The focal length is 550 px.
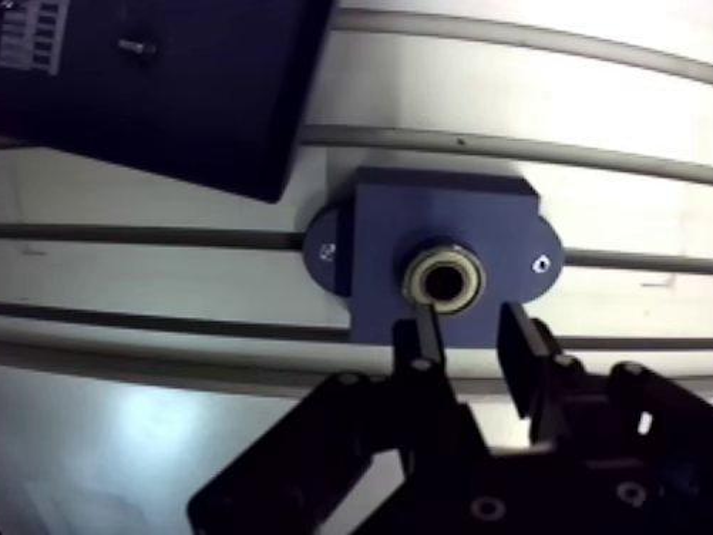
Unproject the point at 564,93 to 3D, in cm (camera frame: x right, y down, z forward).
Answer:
(8.9, -7.5, 21.4)

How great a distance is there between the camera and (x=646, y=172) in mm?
231

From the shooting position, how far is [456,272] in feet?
0.730

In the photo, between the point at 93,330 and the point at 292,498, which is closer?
the point at 292,498

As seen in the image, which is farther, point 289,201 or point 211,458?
point 211,458

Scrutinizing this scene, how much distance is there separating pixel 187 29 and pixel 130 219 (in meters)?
0.096

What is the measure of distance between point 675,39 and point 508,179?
105mm

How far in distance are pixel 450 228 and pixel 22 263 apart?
22.5 centimetres

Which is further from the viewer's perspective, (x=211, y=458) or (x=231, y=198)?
(x=211, y=458)

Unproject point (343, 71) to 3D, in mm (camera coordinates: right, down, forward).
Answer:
(-6, -80, 215)

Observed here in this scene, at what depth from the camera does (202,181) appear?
20.6 cm

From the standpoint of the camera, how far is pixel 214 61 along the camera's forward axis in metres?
0.207

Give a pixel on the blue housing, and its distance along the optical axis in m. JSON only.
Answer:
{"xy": [384, 228], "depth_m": 0.218}

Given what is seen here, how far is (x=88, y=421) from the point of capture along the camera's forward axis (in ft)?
0.949

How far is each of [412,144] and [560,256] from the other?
0.085 m

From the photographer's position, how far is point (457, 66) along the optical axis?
21.2cm

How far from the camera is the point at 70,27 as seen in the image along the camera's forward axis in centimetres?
19.7

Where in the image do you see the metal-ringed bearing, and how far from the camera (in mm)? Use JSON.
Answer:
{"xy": [444, 281], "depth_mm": 224}

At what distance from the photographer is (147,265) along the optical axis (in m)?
0.257
